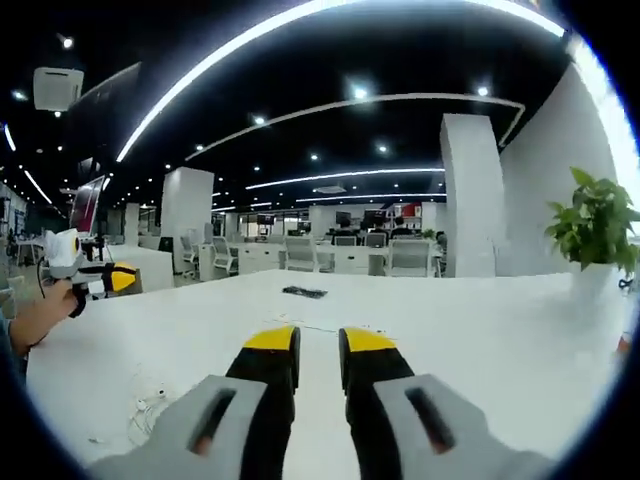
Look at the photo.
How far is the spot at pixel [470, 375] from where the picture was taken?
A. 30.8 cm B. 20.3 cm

B. 20.3 cm

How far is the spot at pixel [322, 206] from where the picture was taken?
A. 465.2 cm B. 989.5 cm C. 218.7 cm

A. 465.2 cm

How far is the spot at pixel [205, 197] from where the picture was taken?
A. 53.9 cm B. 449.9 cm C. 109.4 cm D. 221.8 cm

B. 449.9 cm

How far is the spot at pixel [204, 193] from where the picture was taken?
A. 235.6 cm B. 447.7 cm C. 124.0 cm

B. 447.7 cm

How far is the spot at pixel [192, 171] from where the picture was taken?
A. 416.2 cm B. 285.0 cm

A. 416.2 cm

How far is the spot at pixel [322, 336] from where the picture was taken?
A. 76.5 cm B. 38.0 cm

B. 38.0 cm

